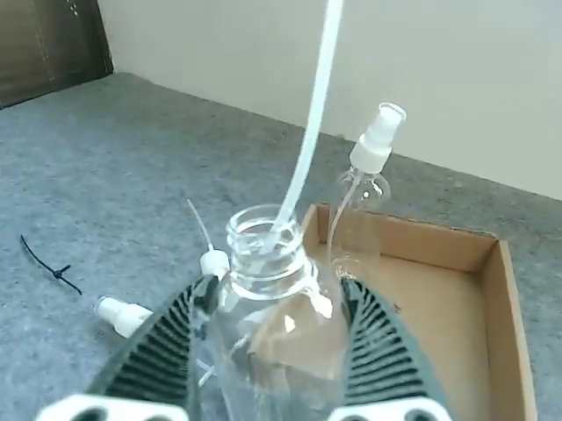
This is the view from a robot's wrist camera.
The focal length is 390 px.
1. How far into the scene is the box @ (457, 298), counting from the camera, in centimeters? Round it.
I'd say 31 centimeters.
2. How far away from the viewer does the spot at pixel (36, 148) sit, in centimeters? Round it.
I'd say 49 centimeters.
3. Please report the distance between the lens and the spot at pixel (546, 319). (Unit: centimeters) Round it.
Estimated at 30 centimeters.
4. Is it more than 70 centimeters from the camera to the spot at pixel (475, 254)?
nope
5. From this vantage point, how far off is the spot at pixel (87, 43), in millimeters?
It's roughly 687 millimeters from the lens.
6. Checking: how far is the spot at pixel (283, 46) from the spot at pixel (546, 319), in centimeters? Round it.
Somewhere around 42 centimeters.
